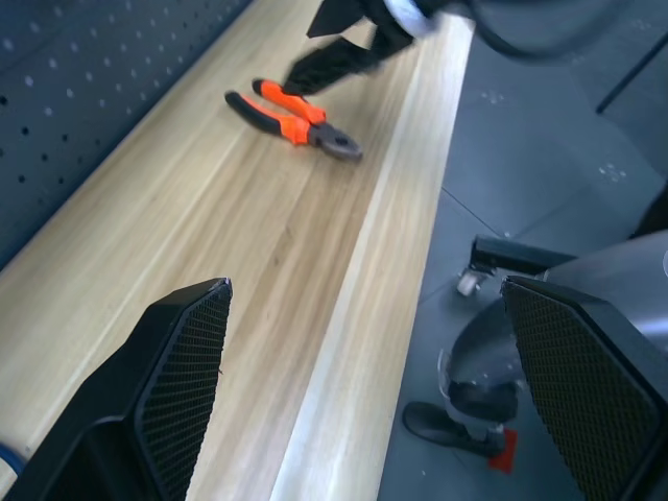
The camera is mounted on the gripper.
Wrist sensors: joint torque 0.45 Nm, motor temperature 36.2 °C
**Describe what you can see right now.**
A pair of pliers with orange and black handles lies on a light wooden surface beside a dark perforated panel, with a black robotic gripper near it and a grey floor to the right.

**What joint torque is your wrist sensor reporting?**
0.45 Nm

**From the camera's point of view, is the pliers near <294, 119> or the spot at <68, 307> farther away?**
the pliers near <294, 119>

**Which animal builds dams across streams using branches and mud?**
The beaver

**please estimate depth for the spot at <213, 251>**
about 29.6 centimeters

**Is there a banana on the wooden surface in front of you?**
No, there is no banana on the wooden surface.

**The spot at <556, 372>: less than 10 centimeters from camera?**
yep

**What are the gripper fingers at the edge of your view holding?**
Nothing

